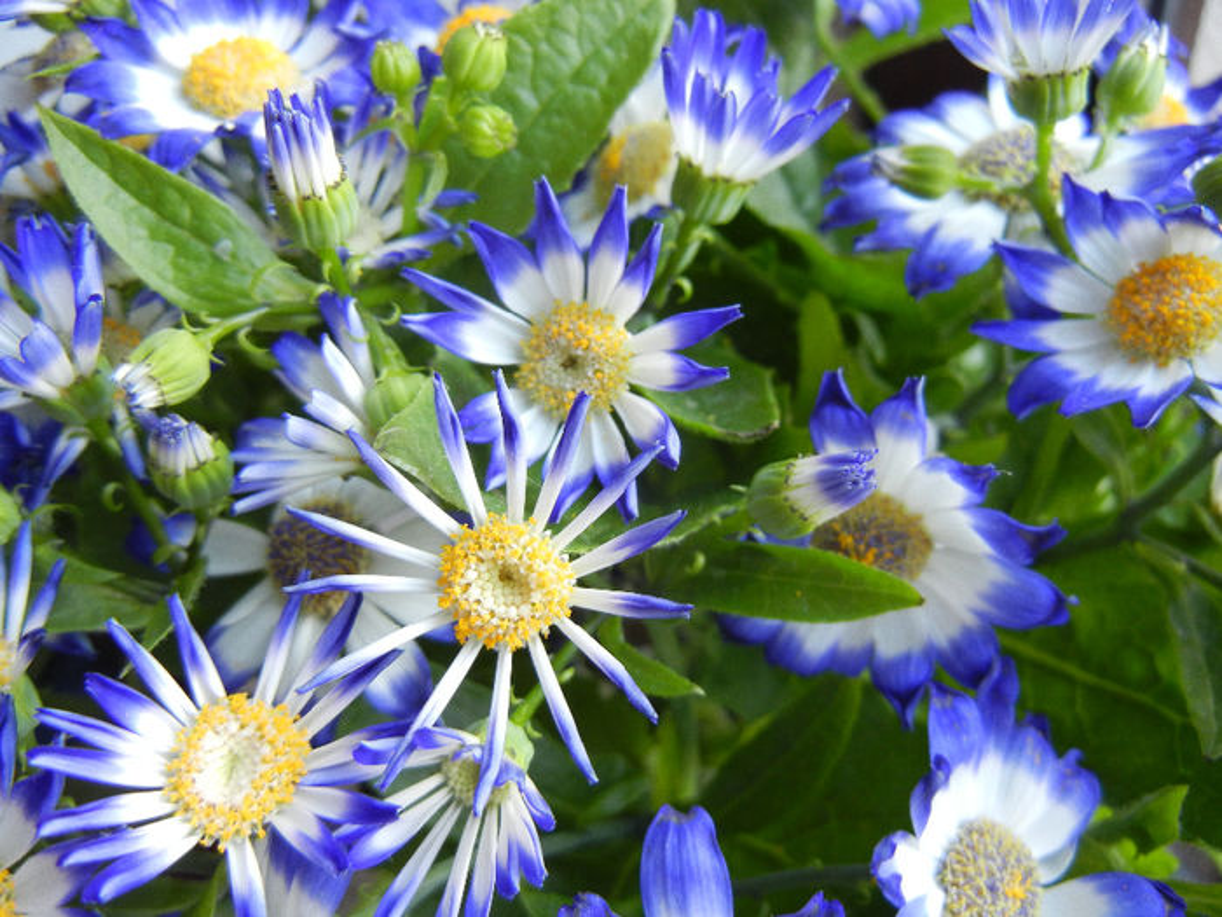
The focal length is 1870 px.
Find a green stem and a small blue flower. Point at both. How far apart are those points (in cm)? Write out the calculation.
Green stem: pixel (1046, 191), depth ≈ 20.4 cm
Small blue flower: pixel (212, 767), depth ≈ 18.0 cm
Difference across the image ≈ 10.4 cm
Depth difference = 20.4 - 18.0 = 2.4 cm
Straight-line distance = sqrt(difference across the image^2 + depth difference^2) = sqrt(10.4^2 + 2.4^2) = 10.7 cm
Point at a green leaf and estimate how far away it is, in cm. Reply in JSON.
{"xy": [170, 227], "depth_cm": 19.7}
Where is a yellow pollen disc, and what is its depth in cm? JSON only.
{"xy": [236, 767], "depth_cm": 17.9}
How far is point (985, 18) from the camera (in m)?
0.20
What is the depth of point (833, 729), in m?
0.22
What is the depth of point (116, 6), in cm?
20.9
